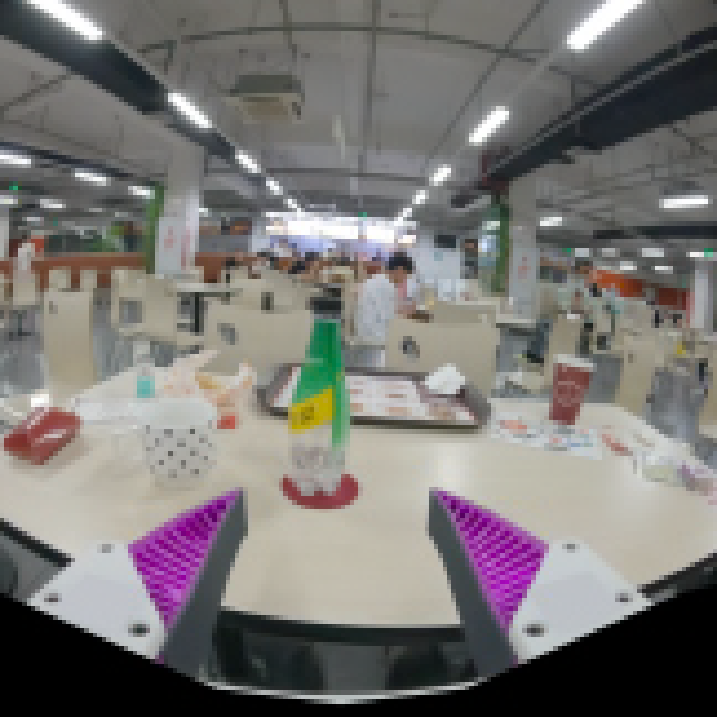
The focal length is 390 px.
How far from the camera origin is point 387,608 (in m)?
0.26

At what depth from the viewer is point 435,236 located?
7501 mm

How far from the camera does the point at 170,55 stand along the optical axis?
2.79m

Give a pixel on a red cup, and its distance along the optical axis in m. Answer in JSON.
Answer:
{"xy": [573, 396], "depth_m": 0.668}

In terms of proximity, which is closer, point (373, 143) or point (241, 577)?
point (241, 577)

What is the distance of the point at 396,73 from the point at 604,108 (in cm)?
237.6

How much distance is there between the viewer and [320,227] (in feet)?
24.06

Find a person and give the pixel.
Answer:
(382, 307)

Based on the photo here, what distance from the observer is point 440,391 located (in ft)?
2.57

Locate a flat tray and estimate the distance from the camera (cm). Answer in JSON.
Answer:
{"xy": [427, 400], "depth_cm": 73.9}

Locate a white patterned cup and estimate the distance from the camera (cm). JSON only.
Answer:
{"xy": [179, 440], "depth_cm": 35.3}

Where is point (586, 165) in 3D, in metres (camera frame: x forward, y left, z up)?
(4.729, -3.639, 3.002)

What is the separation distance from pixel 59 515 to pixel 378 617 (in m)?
0.32

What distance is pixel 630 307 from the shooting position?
4758 millimetres

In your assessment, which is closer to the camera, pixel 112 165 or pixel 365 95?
pixel 365 95

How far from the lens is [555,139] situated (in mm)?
3753

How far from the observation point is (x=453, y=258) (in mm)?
7407

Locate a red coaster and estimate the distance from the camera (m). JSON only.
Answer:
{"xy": [320, 497], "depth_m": 0.403}

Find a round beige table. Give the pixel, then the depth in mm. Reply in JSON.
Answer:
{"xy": [334, 568], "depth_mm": 297}

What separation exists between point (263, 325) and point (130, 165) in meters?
7.31

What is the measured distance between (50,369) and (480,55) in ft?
14.13

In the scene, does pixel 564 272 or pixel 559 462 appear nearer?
pixel 559 462

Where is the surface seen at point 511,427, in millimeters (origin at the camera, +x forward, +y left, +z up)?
(657, -277, -125)
